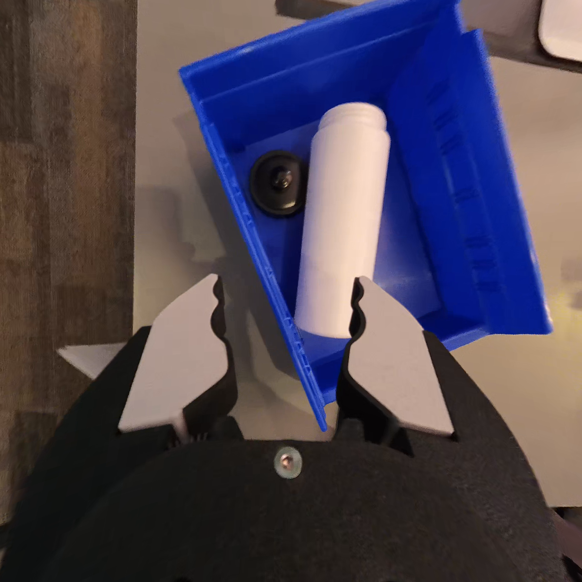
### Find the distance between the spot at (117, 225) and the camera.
920 mm from the camera.

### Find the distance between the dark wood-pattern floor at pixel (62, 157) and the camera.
879 mm from the camera.

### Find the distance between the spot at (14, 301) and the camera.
909 mm from the camera.

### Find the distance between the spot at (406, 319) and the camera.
95 mm from the camera.

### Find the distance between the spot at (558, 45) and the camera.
283 mm from the camera.

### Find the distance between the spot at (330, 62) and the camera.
195 mm from the camera.

